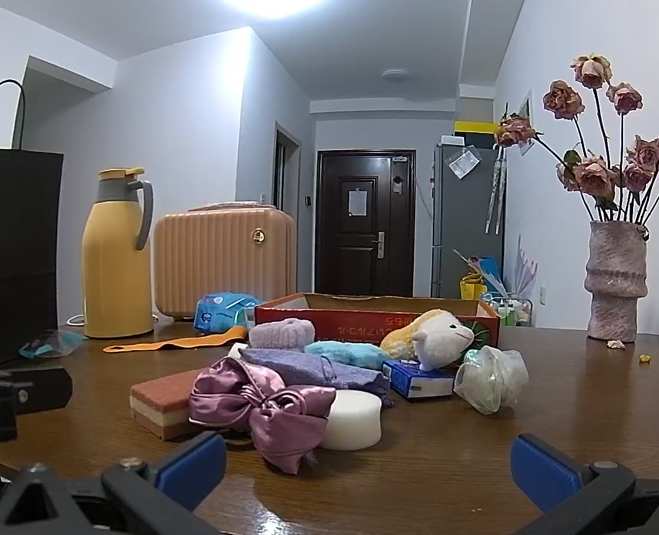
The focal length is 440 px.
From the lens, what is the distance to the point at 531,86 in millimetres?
2246

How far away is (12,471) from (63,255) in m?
3.964

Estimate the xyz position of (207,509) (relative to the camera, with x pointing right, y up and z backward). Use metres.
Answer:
(-0.075, -0.138, -0.222)

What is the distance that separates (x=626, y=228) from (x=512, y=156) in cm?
243.9

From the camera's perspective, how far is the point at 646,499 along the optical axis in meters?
0.062

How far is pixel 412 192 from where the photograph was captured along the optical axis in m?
5.048

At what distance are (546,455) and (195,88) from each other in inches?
144.22

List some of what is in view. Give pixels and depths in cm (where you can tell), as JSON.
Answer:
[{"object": "tabletop", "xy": [574, 438], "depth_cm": 30.6}, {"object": "satin bow", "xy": [260, 405]}]

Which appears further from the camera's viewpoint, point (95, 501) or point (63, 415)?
point (63, 415)

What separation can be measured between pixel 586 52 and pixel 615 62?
29.9 centimetres

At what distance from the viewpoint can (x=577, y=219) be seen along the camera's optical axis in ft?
5.039

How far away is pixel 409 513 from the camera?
218 mm

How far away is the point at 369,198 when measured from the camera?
5.157 meters

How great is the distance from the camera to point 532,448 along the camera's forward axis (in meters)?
0.109

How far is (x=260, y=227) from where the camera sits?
2.883 feet

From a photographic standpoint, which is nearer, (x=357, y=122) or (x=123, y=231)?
(x=123, y=231)

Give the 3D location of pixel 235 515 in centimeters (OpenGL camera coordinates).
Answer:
(-5.7, -13.8, -21.7)

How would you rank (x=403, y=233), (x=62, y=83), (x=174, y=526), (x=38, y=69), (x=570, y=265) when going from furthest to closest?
(x=403, y=233) → (x=62, y=83) → (x=38, y=69) → (x=570, y=265) → (x=174, y=526)
